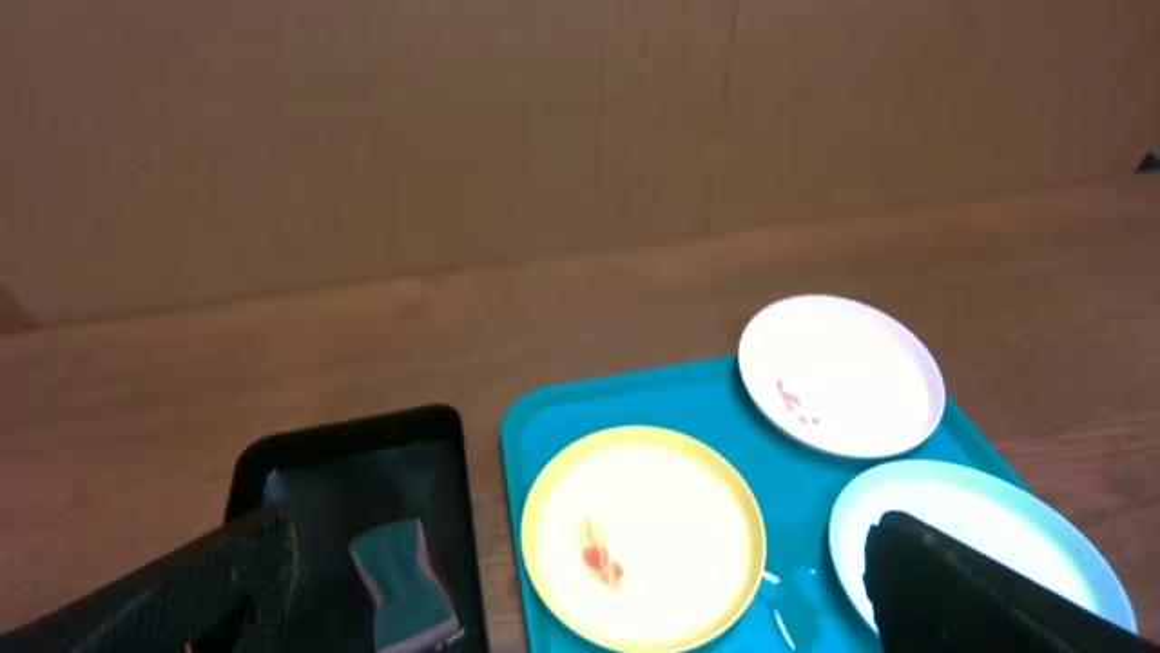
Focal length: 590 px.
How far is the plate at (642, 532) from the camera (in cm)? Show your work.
Real span ~ 18.6 cm
Edge pixels: (521, 538), (763, 538)
Span in pixels = 763 - 521 = 242 px
Distance from the camera = focal length * real span / span in pixels = 590 * 18.6 / 242 = 45.3 cm
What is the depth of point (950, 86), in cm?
70.6
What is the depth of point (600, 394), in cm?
57.0
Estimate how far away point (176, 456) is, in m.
0.535
